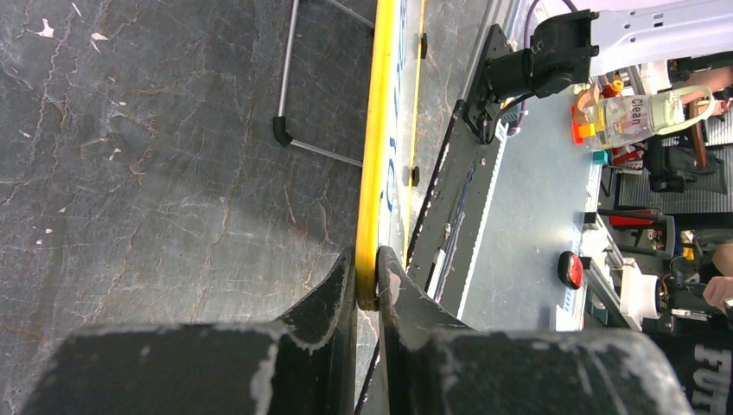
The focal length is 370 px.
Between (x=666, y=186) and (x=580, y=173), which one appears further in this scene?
(x=666, y=186)

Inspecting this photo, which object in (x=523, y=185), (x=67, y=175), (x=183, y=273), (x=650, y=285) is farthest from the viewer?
(x=650, y=285)

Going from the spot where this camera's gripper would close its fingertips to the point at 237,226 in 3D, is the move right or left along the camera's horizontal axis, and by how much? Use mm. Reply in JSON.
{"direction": "left", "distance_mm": 104}

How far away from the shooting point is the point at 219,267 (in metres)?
0.282

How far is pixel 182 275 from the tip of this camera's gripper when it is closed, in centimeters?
17.7

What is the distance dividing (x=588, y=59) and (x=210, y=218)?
45.5cm

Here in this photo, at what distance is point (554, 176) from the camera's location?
2.437ft

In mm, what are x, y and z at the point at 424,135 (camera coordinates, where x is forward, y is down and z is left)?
(464, -91, -65)

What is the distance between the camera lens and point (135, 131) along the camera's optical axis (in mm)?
248

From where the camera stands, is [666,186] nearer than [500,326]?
No

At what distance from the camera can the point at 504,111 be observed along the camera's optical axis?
1.901ft

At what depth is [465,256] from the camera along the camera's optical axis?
507 mm

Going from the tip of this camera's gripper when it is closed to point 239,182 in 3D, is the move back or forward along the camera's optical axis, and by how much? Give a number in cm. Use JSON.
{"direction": "forward", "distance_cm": 14.6}

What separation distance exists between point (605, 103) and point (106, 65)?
0.942 metres

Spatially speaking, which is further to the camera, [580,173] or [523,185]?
[580,173]

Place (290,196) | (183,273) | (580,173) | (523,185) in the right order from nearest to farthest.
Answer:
1. (183,273)
2. (290,196)
3. (523,185)
4. (580,173)

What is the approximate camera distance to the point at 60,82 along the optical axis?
0.222m

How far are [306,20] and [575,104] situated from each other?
0.720 meters

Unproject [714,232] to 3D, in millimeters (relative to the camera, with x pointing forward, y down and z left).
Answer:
(3206, 203, -2963)

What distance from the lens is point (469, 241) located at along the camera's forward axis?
51.6 centimetres

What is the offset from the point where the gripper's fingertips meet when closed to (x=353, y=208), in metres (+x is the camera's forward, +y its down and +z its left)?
(0.227, -0.018, 0.017)

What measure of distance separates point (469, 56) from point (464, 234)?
26.2cm

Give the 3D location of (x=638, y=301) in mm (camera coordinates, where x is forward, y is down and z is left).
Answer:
(955, 239, -686)

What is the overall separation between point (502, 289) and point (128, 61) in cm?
53.6

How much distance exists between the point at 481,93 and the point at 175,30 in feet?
1.340

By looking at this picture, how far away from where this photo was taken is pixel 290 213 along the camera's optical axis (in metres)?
0.327

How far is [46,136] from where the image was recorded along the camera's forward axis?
216mm
